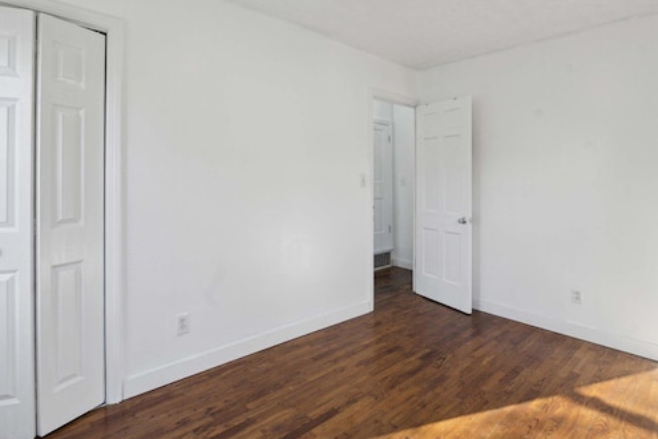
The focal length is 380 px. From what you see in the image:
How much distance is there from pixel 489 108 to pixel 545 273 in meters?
1.71

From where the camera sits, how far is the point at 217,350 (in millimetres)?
2841

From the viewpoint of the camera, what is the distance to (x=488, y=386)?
2.47m

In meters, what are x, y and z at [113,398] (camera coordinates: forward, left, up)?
(2.39, 1.29, -1.07)

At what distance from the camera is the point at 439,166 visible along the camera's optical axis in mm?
4029

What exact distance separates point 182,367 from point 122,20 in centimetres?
226

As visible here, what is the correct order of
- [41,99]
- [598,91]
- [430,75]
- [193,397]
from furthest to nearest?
[430,75], [598,91], [193,397], [41,99]

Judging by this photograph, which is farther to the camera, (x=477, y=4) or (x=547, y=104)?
(x=547, y=104)

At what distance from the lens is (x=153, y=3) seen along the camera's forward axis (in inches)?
96.0

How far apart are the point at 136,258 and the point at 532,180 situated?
3.35 metres

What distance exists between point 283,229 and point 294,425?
1515 millimetres

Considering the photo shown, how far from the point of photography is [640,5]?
8.47ft

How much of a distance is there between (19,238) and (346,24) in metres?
2.64

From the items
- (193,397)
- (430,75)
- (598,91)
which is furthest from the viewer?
(430,75)

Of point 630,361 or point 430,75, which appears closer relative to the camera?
point 630,361

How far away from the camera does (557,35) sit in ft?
10.4

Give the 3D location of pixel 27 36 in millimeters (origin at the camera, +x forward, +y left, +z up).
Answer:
(1971, 1516, 927)

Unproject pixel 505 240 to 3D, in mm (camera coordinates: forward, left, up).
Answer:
(3695, -1782, -204)

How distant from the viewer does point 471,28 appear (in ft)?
10.1

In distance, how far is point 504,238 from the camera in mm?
3703

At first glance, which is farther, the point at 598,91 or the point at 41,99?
the point at 598,91

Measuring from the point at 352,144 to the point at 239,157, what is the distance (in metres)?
1.25

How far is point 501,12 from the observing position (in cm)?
277
